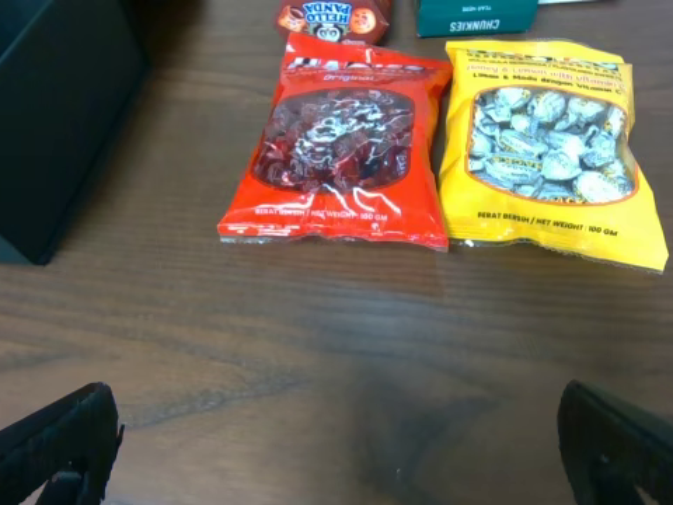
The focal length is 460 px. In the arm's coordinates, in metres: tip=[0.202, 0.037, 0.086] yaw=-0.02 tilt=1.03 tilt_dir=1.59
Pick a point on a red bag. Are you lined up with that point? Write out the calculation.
Red bag: at (338, 162)
Where the gripper would land if it went straight down: (351, 484)
Offset right in the image ≈ -0.002 m
Offset up in the image ≈ 0.140 m
Image right, in the arm's axes = (cos(yaw), sin(yaw)) = (cos(-0.02), sin(-0.02)) = (1.000, -0.020)
Image up, in the arm's axes = (-sin(yaw), cos(yaw)) = (0.020, 1.000)
Move = offset right · image right + offset up · image up = -0.002 · (1.000, -0.020) + 0.140 · (0.020, 1.000) = (0.001, 0.140) m
Target = tip + move = (0.202, 0.037) + (0.001, 0.140) = (0.203, 0.177) m
Distance to move = √(0.001² + 0.140²) = 0.140 m
Lined up (within 0.02 m)? 0.140 ≥ 0.02, so no
